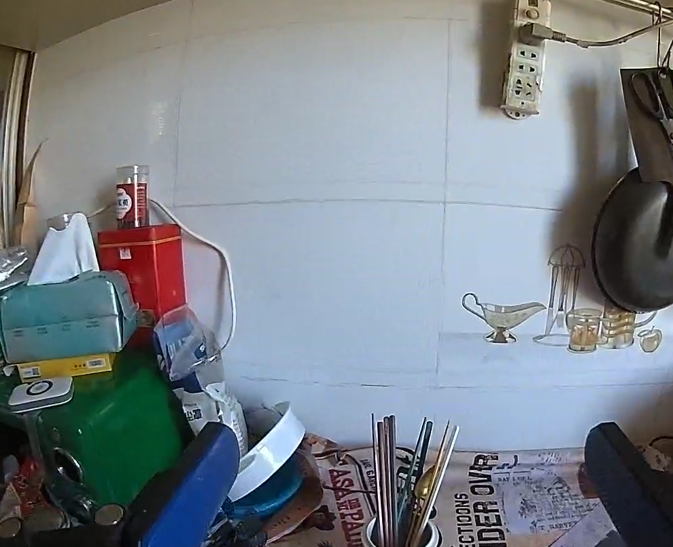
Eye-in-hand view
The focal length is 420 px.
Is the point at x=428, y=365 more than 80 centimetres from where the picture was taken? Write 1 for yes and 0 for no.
0
